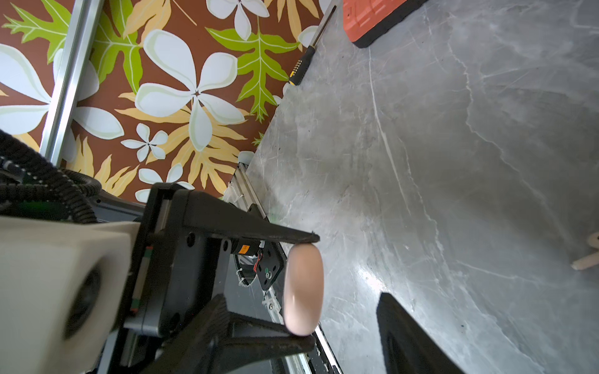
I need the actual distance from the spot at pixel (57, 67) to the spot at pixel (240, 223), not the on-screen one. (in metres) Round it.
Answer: Approx. 0.58 m.
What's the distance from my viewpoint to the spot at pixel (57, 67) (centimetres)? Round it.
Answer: Approx. 42 cm.
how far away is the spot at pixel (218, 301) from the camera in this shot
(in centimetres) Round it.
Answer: Approx. 9 cm.
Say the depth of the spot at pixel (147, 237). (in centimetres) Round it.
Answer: Approx. 12 cm.
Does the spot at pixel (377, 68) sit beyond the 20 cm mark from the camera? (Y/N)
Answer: Y.
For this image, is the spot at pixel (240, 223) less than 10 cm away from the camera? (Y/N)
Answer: N.
